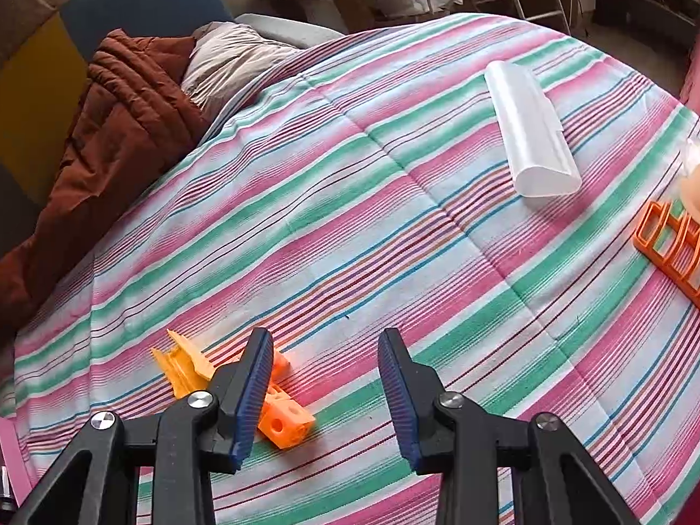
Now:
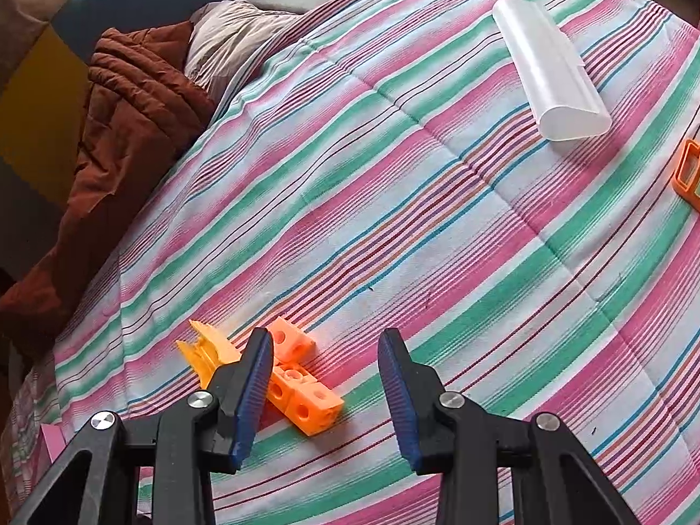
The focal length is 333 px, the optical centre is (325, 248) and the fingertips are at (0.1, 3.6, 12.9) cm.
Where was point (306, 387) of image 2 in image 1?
[281, 403]
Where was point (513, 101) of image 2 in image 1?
[493, 158]
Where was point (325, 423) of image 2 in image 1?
[297, 438]
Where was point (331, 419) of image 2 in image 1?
[303, 435]
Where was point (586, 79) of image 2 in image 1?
[563, 142]
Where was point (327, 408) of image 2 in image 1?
[301, 423]
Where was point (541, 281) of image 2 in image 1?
[505, 320]
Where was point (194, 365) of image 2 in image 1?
[167, 374]
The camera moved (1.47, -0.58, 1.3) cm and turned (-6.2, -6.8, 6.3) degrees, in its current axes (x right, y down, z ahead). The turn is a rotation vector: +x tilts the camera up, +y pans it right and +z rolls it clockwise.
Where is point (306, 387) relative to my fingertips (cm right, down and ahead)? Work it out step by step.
In image 1: (281, 403)
Lens distortion: small
Without the rotation = (281, 403) rotated by (6.2, 6.8, -6.3) degrees = (336, 362)
Disparity in x = 336 - 306 = 30 px
Pixels from centre = 336 - 325 = 11 px
Depth = (focal length * move right - pixels from centre * move ahead) / disparity = (333 * 1.47 - 11 * 1.3) / 30 = (489.51 - 14.3) / 30 = 475.21 / 30 = 15.8 cm
Right of the camera: about -1.0 cm
Down from the camera: about 7.1 cm
Offset = (right, down, depth) - fingertips = (-1.0, 7.1, 15.8) - (0.1, 3.6, 12.9) = (-1.1, 3.5, 2.9) cm
If I closed now, would that point be between the fingertips? no
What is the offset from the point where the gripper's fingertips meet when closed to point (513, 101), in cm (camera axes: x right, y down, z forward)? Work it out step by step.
In image 1: (493, 158)
Lens distortion: too large to triangulate
Depth: about 18.8 cm
Right of the camera: about 13.1 cm
Down from the camera: about -10.2 cm
Offset = (right, down, depth) - fingertips = (13.1, -10.2, 18.8) - (0.1, 3.6, 12.9) = (13.0, -13.8, 5.9) cm
If I closed now, would that point be between the fingertips? no
